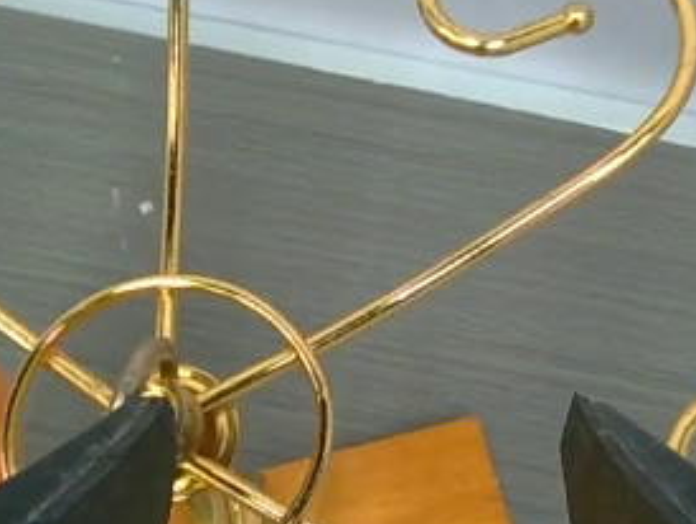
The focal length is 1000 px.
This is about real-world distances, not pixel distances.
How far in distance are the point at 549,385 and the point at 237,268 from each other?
17.3 cm

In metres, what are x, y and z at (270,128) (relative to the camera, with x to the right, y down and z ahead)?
(-0.043, -0.074, 0.562)

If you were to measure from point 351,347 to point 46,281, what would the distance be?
0.164 meters

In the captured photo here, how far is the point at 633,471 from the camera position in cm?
10.8

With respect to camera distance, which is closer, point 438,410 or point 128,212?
point 438,410

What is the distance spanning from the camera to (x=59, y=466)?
113 millimetres

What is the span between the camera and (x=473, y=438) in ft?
1.562

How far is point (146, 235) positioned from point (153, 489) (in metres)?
0.409

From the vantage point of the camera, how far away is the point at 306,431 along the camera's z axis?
0.495 meters

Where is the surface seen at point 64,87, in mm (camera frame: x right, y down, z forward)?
(-160, -98, 572)

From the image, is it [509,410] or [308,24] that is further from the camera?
[308,24]

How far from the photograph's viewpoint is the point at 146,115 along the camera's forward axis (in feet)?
1.855

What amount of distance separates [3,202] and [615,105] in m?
0.344

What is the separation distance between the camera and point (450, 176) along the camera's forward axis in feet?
1.804

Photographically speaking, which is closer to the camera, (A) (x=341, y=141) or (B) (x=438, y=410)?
(B) (x=438, y=410)

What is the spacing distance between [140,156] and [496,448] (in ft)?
0.816

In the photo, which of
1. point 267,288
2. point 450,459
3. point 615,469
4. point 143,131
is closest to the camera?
point 615,469

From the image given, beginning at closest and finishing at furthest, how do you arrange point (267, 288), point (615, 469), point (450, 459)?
point (615, 469) < point (450, 459) < point (267, 288)

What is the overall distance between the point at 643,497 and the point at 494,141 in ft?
1.533

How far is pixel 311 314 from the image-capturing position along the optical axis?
519 millimetres

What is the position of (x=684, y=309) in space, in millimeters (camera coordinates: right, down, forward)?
(178, 25, 520)

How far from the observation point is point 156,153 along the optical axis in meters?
0.556

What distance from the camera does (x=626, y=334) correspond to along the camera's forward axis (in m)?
0.514
